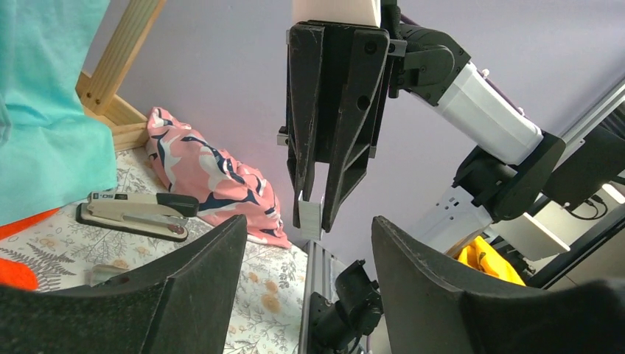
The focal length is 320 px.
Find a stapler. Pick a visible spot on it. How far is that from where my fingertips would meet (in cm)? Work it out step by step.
Where the fingertips would meet: at (309, 220), depth ~ 14.9 cm
Stapler: at (150, 215), depth ~ 47.5 cm
Forward = object depth - fingertip depth = 47.5 - 14.9 = 32.6 cm
Right of the fingertips ~ -24.4 cm
Down from the fingertips ~ 3.4 cm
Distance = sqrt(forward**2 + right**2 + down**2) = sqrt(32.6**2 + (-24.4)**2 + 3.4**2) = 40.9 cm
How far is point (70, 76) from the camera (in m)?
0.490
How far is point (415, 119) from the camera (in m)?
0.731
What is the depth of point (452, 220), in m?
0.448
